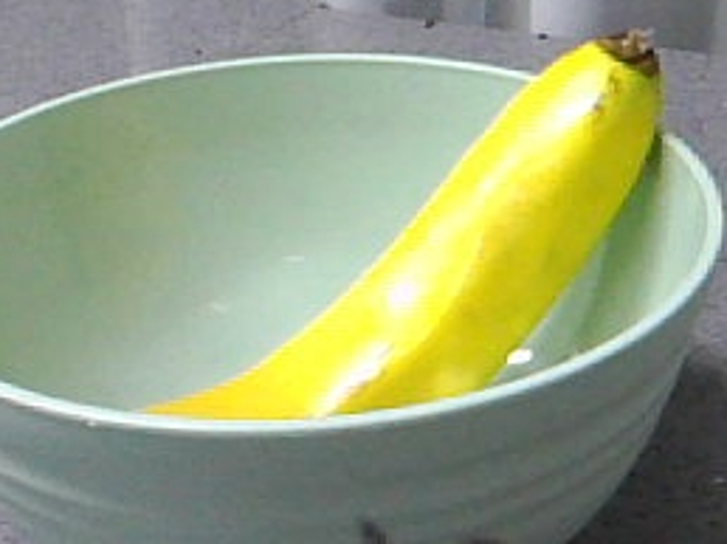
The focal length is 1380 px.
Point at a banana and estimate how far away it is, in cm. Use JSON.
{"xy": [429, 325], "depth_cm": 34.2}
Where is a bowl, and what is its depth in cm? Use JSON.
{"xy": [116, 246], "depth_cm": 39.8}
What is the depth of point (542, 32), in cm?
74.4
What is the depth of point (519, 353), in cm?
36.3
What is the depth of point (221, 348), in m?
0.40
